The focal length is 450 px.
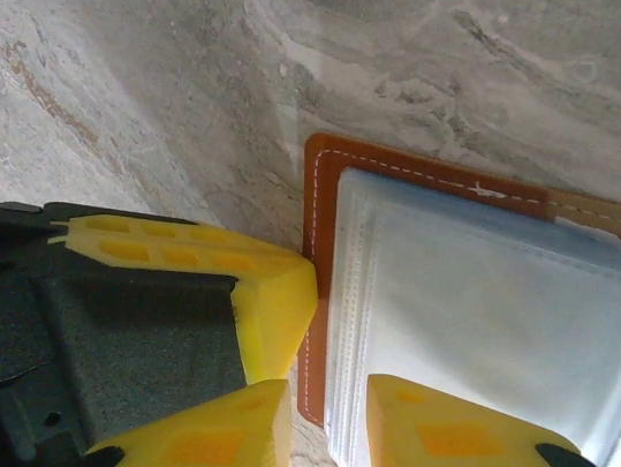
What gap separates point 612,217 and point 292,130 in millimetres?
76

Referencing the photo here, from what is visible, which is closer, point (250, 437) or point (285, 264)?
point (250, 437)

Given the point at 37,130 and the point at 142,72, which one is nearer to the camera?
the point at 142,72

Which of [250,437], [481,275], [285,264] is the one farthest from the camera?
[285,264]

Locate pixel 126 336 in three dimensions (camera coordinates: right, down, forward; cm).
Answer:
(-3.5, 1.9, 8.6)

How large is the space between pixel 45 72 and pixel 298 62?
0.416 ft

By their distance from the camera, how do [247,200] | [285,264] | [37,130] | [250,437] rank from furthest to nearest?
1. [37,130]
2. [247,200]
3. [285,264]
4. [250,437]

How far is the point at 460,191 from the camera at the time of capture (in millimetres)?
95

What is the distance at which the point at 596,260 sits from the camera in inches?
3.06

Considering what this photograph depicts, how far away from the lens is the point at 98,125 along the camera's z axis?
0.173 meters

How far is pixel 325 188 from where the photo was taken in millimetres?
117

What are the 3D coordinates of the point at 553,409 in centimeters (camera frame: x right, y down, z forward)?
(5.0, 3.6, 9.0)

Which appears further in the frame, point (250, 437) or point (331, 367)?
point (331, 367)

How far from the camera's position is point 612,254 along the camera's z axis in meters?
0.078

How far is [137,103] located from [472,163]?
0.374ft

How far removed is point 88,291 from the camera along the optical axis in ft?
0.266

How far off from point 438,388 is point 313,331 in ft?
0.146

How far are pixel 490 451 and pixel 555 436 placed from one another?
11 mm

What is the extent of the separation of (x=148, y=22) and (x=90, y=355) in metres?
0.100

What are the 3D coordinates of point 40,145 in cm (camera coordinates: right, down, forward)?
(-12.4, -4.0, 20.9)

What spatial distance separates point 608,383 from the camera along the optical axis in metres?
0.083

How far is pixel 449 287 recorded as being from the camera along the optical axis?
0.095 m

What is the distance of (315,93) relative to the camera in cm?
11.0
